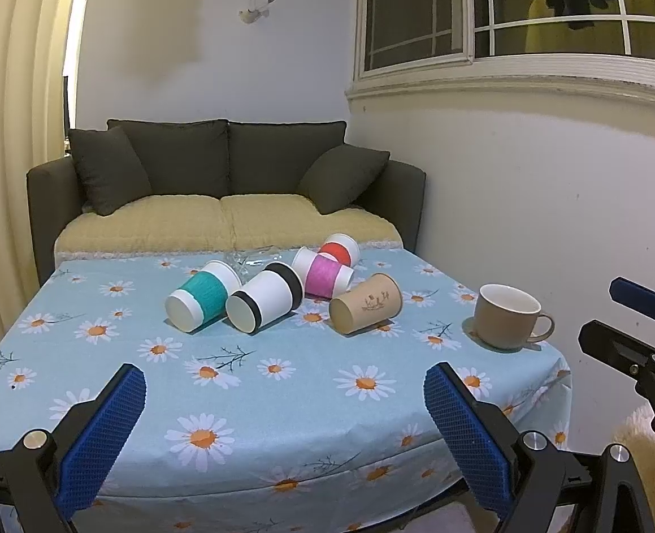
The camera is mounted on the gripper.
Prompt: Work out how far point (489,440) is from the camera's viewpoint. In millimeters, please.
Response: I'd estimate 73mm.

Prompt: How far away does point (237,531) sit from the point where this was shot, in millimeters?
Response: Looks like 307mm.

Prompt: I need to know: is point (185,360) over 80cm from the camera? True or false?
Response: False

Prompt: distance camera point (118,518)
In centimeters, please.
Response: It's roughly 24.0cm from the lens.

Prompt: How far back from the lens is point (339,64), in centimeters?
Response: It's roughly 159.0cm from the lens.

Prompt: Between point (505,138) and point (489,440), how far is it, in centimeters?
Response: roughly 98.6cm

